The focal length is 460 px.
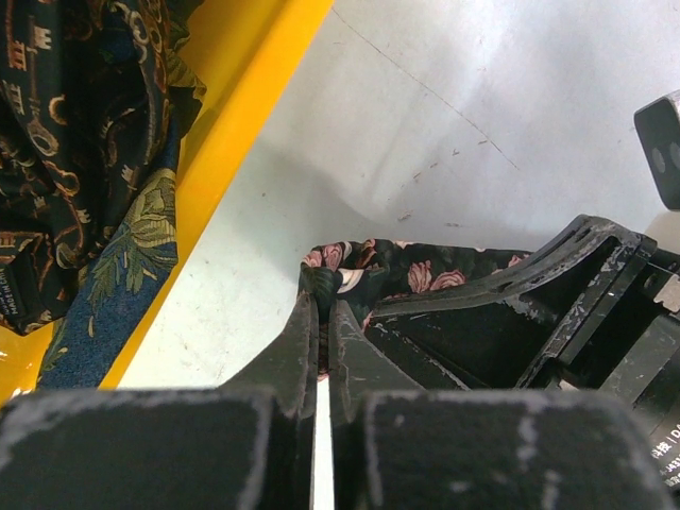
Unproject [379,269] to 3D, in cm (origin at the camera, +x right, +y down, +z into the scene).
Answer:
(1.8, 0.7, 21.2)

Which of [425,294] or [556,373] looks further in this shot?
[425,294]

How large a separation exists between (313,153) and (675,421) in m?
0.164

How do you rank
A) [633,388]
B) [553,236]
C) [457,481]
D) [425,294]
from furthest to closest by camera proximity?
[553,236] → [425,294] → [633,388] → [457,481]

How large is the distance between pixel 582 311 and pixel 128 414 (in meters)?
0.148

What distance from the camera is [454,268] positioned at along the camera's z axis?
230 mm

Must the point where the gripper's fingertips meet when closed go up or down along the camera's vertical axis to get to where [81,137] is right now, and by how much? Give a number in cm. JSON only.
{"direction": "up", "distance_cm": 4.9}

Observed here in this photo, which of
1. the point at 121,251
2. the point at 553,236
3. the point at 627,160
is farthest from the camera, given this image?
the point at 627,160

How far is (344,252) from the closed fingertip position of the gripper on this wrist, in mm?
65

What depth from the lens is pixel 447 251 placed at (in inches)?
9.10

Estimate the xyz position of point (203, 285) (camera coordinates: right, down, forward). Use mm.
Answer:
(-57, 13, 190)

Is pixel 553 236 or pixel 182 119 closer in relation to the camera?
pixel 182 119

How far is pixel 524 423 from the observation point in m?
0.033

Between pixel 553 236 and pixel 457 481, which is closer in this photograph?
pixel 457 481

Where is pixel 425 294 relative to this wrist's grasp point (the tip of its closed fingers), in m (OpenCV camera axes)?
(0.040, -0.001, 0.043)

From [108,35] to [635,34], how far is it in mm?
310

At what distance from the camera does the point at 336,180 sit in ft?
0.692

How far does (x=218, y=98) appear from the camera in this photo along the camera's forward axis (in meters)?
0.145

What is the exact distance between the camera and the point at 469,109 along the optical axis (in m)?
0.239

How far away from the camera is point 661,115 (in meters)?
0.157

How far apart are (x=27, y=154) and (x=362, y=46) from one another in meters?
0.149

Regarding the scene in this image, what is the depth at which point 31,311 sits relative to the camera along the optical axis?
5.40 inches

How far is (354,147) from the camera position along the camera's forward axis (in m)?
0.213

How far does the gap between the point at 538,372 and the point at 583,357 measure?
1.6cm

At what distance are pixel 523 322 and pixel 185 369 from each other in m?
0.136

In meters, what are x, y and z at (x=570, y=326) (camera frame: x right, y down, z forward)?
(0.075, 0.023, 0.150)

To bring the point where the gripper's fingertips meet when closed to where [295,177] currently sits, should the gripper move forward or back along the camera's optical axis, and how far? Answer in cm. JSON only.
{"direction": "forward", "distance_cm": 5.3}
